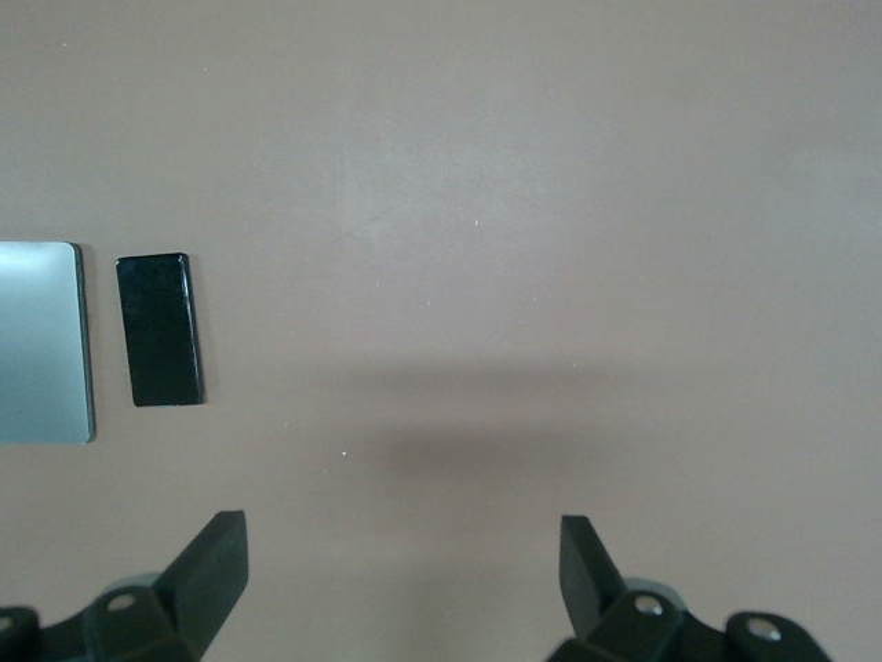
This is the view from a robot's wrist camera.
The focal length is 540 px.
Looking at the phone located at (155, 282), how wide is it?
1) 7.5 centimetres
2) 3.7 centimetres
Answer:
1
